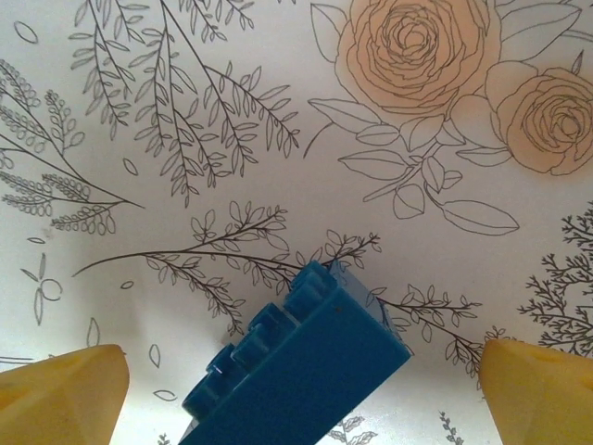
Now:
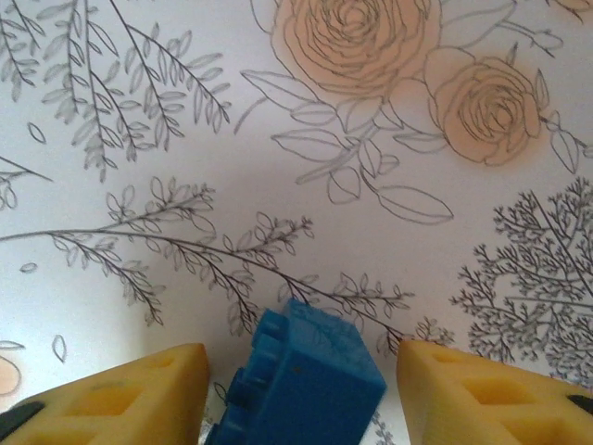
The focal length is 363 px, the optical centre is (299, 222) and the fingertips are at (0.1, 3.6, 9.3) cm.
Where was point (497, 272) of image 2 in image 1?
[567, 280]
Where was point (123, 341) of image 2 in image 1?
[208, 349]
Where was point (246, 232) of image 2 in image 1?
[318, 248]
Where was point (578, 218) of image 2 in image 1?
out of view
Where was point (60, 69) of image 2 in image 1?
[149, 109]
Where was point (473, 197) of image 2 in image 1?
[539, 208]
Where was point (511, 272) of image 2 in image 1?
[583, 280]
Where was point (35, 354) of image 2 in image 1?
[135, 360]
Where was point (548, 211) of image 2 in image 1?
out of view
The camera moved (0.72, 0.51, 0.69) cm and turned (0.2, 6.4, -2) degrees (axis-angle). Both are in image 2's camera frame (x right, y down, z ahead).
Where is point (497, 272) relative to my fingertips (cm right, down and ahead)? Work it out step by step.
Match in image 1: (567, 280)
Lens distortion: small, but the parallax is too slight for a reliable depth
Depth ≈ 9.5 cm
Right of the camera = (x - centre x) × depth / focal length = (497 - 299) × 9.5 / 363 = 5.2 cm
Down from the camera = (y - centre y) × depth / focal length = (272 - 222) × 9.5 / 363 = 1.3 cm
From the fingertips = (right, down, depth) - fingertips = (5.2, 1.3, 9.5) - (0.1, 3.6, 9.3) = (5.1, -2.3, 0.2) cm
Is that point where the fingertips would close? no
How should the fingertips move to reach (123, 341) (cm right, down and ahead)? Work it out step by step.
Match in image 1: (208, 349)
Lens distortion: small
Without the rotation = (208, 349) rotated by (-0.2, -6.4, 2) degrees = (159, 351)
Parallax in x = 159 - 123 = 36 px
Pixels from centre = 159 - 299 = -140 px
Depth = (focal length × move right - pixels from centre × move ahead) / parallax = (363 × 0.72 - (-140) × 0.69) / 36 = (261.36 - (-96.6)) / 36 = 357.96 / 36 = 9.9 cm
Right of the camera = (x - centre x) × depth / focal length = (123 - 299) × 9.9 / 363 = -4.8 cm
Down from the camera = (y - centre y) × depth / focal length = (341 - 222) × 9.9 / 363 = 3.2 cm
From the fingertips = (right, down, depth) - fingertips = (-4.8, 3.2, 9.9) - (0.1, 3.6, 9.3) = (-4.9, -0.4, 0.6) cm
Is that point where the fingertips would close? maybe
